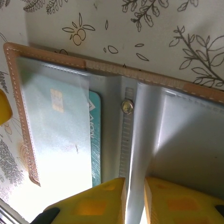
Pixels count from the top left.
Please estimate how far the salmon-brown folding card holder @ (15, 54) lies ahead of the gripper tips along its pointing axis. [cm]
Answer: Approximately 4.2 cm
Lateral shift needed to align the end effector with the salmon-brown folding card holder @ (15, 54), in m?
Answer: Left by 0.069 m
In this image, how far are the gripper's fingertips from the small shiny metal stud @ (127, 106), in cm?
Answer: Approximately 4.2 cm
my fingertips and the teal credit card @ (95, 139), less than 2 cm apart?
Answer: No
